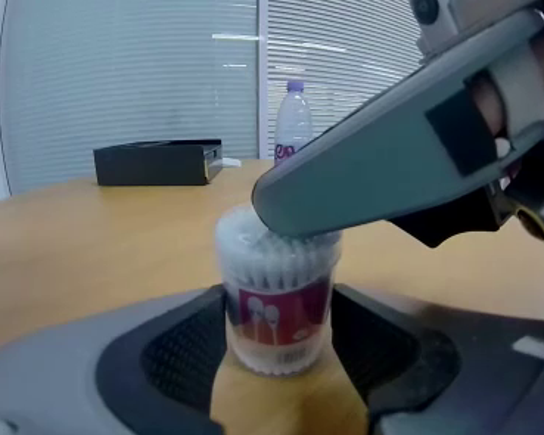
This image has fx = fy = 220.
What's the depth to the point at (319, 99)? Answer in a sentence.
The distance from the camera to the point at (319, 99) is 82.1 cm.
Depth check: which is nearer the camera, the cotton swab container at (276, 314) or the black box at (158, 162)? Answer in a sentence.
Of the cotton swab container at (276, 314) and the black box at (158, 162), the lower depth value goes to the cotton swab container.
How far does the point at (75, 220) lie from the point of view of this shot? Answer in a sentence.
The point at (75, 220) appears at a camera distance of 26.8 cm.
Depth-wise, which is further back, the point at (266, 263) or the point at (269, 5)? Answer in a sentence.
Of the point at (266, 263) and the point at (269, 5), the one farther from the camera is the point at (269, 5).
